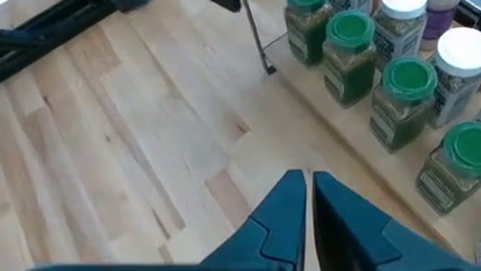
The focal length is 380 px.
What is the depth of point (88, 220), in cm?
46.8
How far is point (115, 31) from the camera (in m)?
0.619
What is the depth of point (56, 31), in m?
0.612
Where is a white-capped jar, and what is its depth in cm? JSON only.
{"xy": [464, 55], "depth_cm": 31.8}
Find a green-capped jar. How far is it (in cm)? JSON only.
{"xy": [466, 159], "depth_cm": 28.0}
